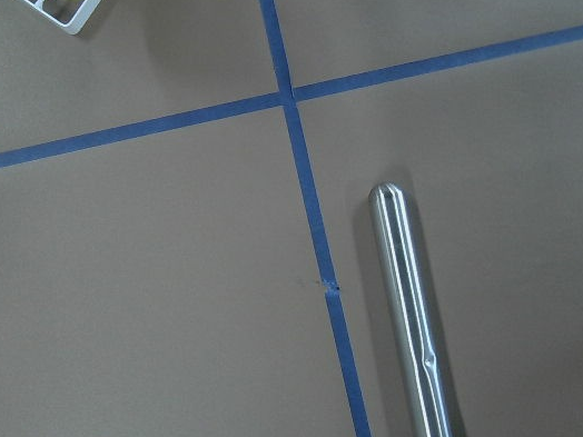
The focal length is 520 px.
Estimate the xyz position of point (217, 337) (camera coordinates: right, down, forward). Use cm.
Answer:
(-5.1, 8.3, 35.5)

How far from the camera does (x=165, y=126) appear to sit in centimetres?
36.1

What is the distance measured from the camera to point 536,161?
367 millimetres

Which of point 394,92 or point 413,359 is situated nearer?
point 413,359

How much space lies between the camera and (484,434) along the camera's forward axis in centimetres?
35.6

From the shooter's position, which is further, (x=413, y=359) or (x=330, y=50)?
(x=330, y=50)

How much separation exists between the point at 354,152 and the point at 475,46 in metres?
0.113

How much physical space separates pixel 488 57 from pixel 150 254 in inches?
10.73

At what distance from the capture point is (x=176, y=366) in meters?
0.353

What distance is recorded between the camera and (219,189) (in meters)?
0.360

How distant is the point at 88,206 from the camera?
0.356 metres

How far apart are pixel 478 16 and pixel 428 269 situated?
0.180 m

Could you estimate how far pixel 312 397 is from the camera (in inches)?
13.95

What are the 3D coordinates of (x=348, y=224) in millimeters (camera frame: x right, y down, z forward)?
(40, 4, 361)

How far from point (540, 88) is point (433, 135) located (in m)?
0.081

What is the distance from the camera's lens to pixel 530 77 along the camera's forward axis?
370mm

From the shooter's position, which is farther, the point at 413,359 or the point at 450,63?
the point at 450,63

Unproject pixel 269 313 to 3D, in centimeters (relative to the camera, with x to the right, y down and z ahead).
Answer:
(-1.5, 6.6, 35.6)

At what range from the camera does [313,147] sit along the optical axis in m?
0.363

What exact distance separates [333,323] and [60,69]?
26.0 cm

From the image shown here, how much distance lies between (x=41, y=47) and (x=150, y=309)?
20.0cm
